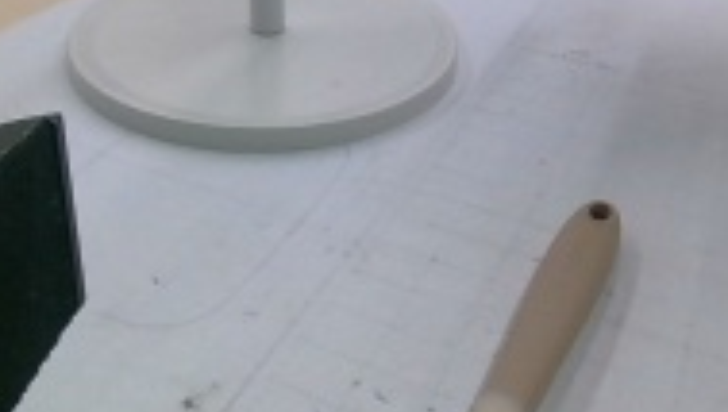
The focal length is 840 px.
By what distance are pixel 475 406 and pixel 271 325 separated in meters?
0.074

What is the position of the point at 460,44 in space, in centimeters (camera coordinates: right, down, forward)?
(5.6, -9.4, 47.6)

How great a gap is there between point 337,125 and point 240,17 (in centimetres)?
12.1

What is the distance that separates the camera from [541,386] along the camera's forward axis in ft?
0.899

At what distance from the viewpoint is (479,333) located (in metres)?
0.297

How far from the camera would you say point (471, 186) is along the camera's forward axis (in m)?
0.365

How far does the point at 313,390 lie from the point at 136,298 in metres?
0.075

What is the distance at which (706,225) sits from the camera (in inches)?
13.78

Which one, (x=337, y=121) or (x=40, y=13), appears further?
(x=40, y=13)

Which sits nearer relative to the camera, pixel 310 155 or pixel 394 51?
pixel 310 155

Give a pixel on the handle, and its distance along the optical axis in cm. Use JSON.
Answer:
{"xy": [537, 313], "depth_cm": 29.2}

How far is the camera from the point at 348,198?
13.98 inches

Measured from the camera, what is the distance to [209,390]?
27.3 centimetres

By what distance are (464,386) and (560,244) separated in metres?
0.072

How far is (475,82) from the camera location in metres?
0.439

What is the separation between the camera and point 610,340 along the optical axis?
0.296 m

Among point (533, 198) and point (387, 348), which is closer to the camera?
point (387, 348)

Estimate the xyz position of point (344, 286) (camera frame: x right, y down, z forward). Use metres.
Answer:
(-0.007, 0.029, 0.313)
